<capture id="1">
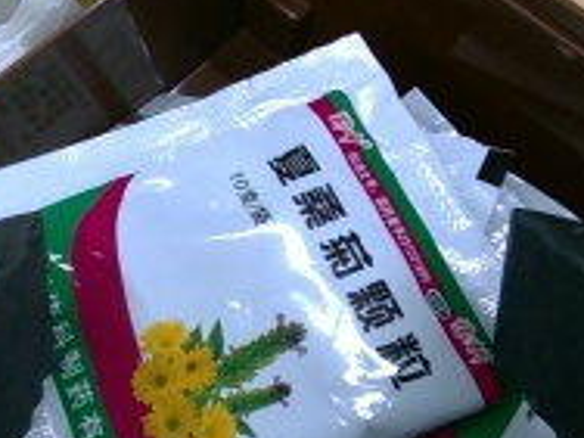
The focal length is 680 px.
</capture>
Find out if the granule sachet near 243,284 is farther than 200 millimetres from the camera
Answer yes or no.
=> no
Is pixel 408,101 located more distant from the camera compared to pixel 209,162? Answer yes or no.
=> yes
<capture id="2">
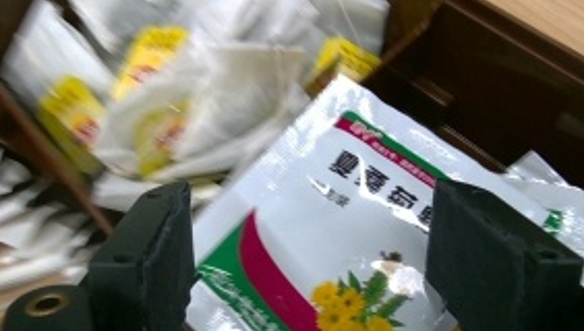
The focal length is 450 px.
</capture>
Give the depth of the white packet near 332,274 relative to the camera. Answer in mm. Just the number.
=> 111
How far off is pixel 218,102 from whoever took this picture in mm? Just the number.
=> 150
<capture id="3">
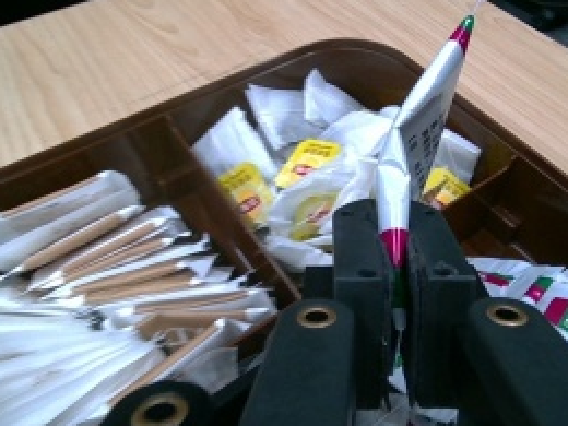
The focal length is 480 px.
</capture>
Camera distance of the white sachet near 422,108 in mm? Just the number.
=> 111
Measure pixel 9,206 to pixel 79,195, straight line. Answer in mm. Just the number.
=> 30
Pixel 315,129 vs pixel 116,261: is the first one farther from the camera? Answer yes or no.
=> yes
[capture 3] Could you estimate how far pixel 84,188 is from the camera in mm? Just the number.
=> 231
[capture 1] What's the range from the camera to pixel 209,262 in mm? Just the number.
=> 102
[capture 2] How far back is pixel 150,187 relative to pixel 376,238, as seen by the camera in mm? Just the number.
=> 21
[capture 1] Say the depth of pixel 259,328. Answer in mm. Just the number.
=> 100
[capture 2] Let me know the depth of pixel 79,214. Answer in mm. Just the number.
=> 167
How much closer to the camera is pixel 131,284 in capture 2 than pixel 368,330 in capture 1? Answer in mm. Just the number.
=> 41
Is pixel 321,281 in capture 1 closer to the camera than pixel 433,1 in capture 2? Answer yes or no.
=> yes
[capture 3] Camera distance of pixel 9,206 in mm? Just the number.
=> 230
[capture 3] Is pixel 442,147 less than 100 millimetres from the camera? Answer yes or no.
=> no
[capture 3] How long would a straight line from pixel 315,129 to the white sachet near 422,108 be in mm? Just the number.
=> 151
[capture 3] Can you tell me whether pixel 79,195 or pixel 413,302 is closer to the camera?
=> pixel 413,302
